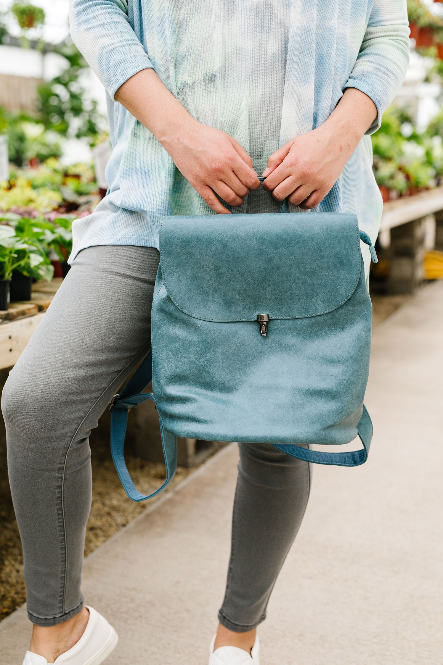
1. What is the longest dimension of the backpack flap?
I'd put the backpack flap at 0.26 m.
2. Please report the distance between the lens and the backpack strap at x=120, y=431.
Close to 1.35 m.
3. Distance of the blue leather backpack from the lens?
Close to 1.22 m.
4. Hey, how wide's the blue leather backpack?
Something like 0.33 m.
5. Judging from the image, how far is the backpack flap at x=260, y=265 from the blue leather backpack at x=256, y=337?
About 0.09 m.
